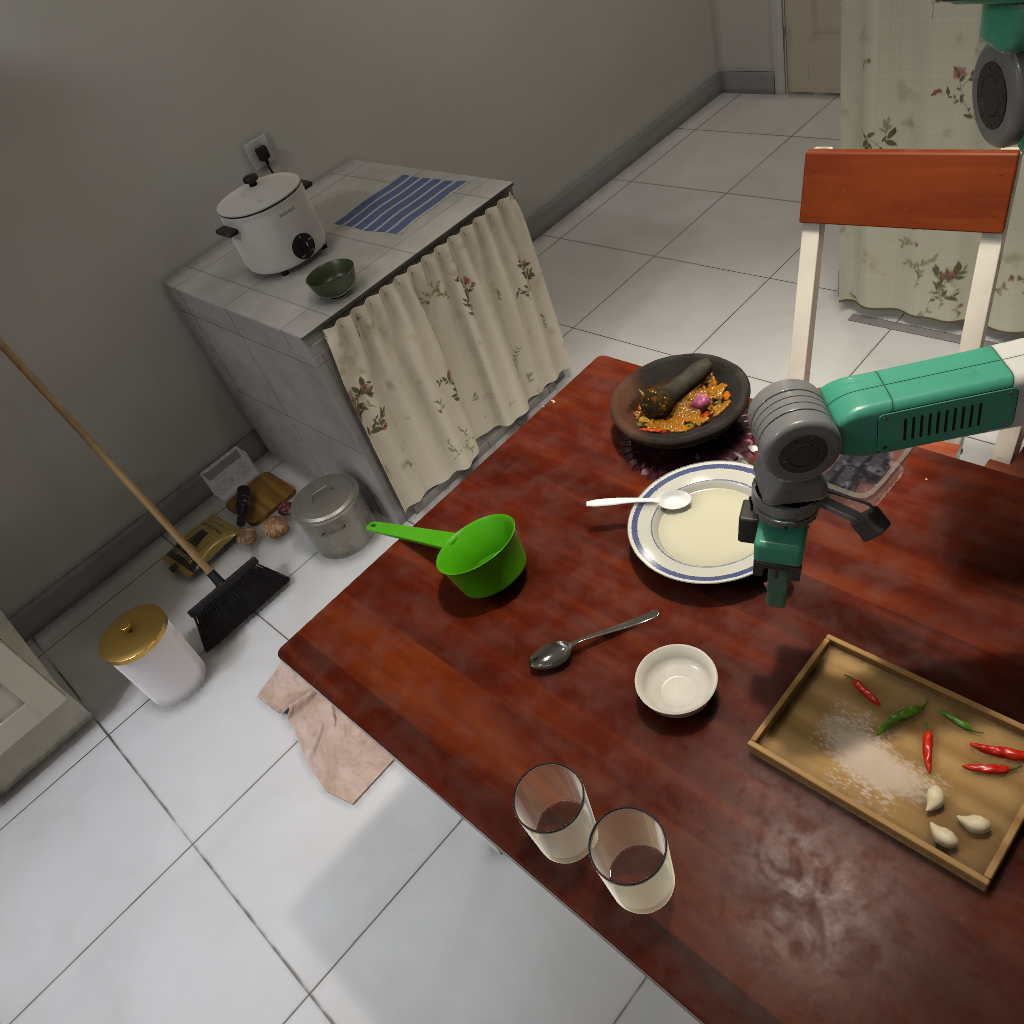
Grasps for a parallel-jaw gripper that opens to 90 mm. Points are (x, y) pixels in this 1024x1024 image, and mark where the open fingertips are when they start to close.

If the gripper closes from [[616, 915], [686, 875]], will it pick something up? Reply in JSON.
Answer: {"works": false, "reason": "slips"}

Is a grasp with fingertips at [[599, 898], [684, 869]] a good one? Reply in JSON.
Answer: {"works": true}

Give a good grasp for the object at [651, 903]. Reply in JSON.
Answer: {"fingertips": [[612, 907], [682, 868]]}

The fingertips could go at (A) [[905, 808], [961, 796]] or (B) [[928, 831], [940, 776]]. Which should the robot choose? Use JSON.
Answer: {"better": "A", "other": "blocked"}

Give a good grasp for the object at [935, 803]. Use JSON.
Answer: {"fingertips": [[913, 799], [954, 805]]}

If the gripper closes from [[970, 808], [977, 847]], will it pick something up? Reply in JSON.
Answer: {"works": true}

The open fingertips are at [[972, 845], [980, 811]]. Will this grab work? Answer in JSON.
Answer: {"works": true}

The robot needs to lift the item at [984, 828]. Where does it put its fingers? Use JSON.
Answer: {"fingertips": [[973, 810], [974, 845]]}

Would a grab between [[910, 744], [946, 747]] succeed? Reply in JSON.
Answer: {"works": true}

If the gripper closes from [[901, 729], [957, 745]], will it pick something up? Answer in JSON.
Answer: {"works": true}

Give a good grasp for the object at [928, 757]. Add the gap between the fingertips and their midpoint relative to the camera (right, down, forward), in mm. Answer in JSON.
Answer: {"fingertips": [[910, 743], [944, 748]], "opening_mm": 33, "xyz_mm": [450, 254, 906]}

